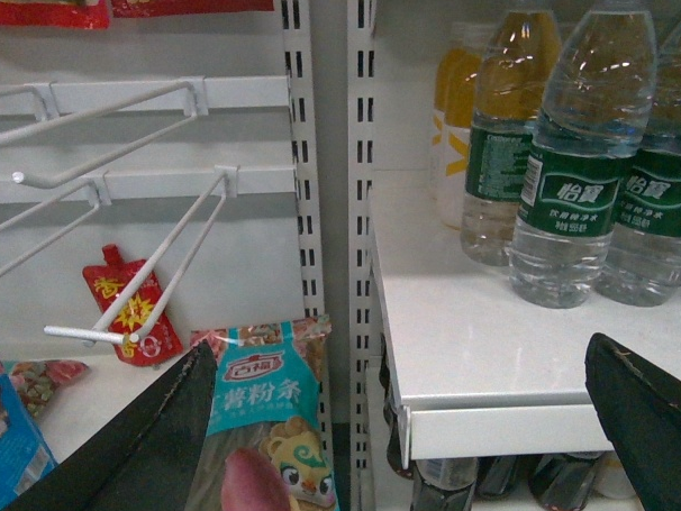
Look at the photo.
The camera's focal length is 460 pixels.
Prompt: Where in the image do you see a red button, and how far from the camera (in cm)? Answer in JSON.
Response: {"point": null, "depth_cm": null}

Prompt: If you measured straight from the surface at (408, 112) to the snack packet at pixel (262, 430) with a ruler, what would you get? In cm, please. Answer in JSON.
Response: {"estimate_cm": 38.9}

